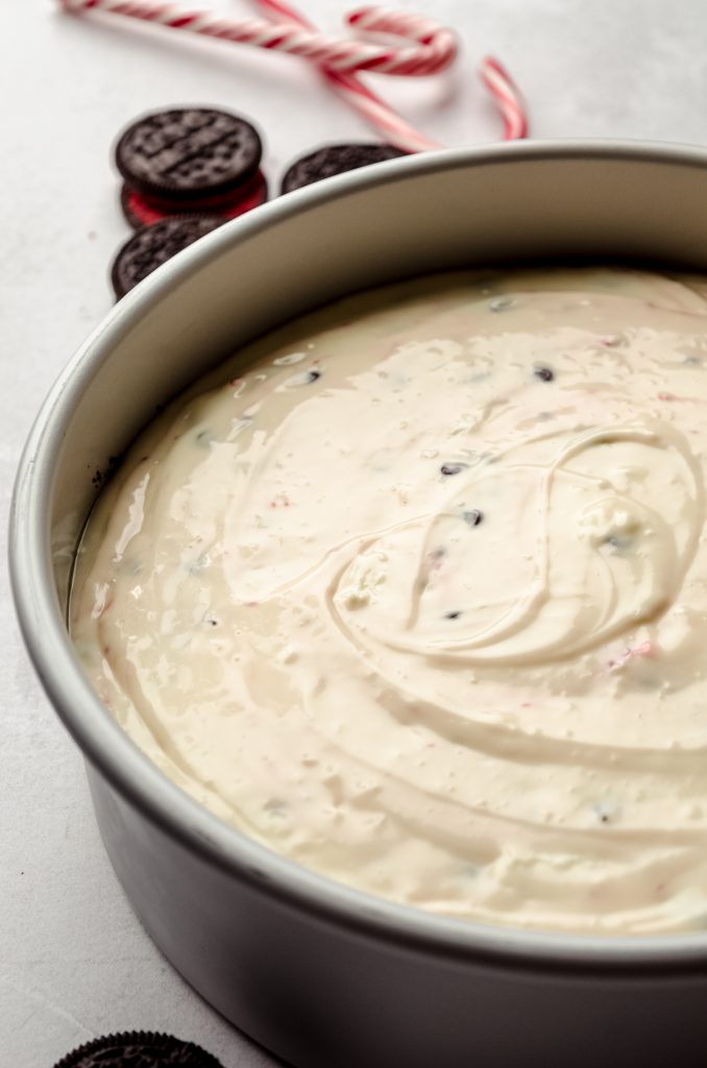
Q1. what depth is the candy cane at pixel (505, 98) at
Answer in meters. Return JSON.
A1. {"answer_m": 0.675}

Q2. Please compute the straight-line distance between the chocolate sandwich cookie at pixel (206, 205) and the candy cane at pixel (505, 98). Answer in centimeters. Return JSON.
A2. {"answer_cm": 10.7}

